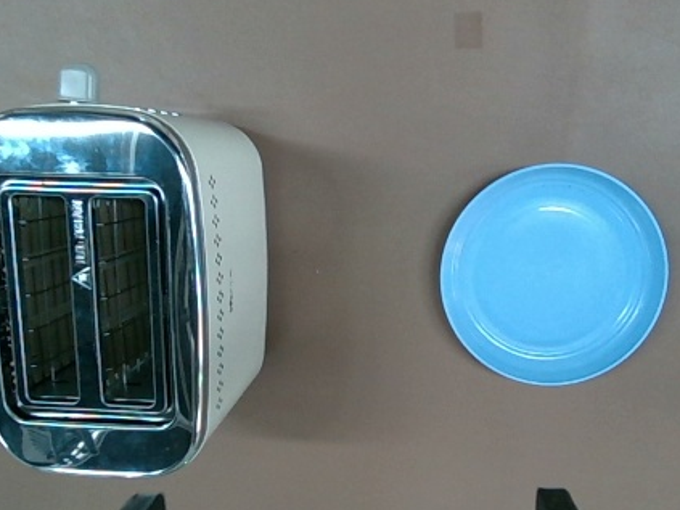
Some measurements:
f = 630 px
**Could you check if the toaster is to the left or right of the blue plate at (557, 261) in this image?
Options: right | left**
left

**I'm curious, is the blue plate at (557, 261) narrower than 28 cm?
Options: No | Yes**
Yes

